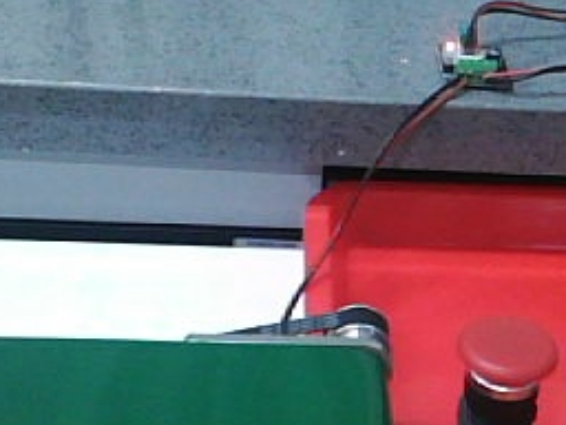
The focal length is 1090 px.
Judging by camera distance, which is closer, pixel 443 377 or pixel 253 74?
pixel 443 377

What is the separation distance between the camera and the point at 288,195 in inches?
23.37

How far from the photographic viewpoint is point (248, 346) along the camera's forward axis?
0.416m

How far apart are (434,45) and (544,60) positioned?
0.202 feet

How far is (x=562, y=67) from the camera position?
576 millimetres

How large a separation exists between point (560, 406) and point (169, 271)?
0.706ft

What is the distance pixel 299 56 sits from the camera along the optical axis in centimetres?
58.7

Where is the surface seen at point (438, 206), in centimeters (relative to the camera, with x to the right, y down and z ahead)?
(8.4, -0.3, 58.6)

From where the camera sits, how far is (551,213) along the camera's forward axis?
586 millimetres

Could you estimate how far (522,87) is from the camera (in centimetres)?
56.3

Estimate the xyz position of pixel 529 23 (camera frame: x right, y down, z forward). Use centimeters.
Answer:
(14.5, -11.1, 64.1)

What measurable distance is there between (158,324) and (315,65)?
6.28 inches

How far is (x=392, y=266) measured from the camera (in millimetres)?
586

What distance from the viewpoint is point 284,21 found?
627 millimetres

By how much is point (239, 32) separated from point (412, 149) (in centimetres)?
12.5

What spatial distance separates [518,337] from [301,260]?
200 mm

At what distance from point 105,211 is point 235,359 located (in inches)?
8.55

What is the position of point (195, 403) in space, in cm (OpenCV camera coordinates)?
(-3.1, 6.8, 38.8)

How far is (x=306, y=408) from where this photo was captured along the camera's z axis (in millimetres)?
388

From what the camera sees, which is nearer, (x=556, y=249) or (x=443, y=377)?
(x=443, y=377)
